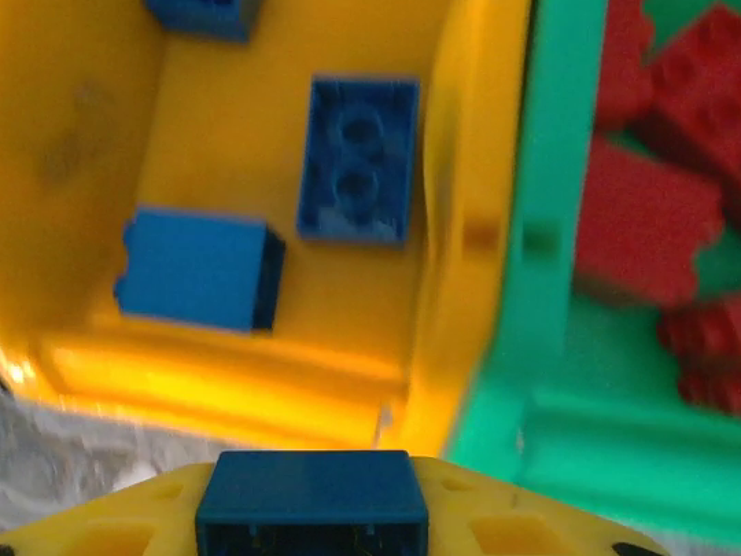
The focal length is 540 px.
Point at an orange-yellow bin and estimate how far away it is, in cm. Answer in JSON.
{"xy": [209, 374], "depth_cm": 13.5}
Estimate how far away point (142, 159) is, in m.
0.183
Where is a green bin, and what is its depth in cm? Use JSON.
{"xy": [566, 408], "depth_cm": 12.6}
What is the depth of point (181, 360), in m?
0.137
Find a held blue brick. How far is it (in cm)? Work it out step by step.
Position in the image: (312, 511)
Edges: (196, 531), (428, 531)
Size in pixels = 428 - 196 = 232 px
True size ≈ 3.1 cm
Distance = focal length * true size / size in pixels = 540 * 3.1 / 232 = 7.2 cm
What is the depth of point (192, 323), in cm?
14.6
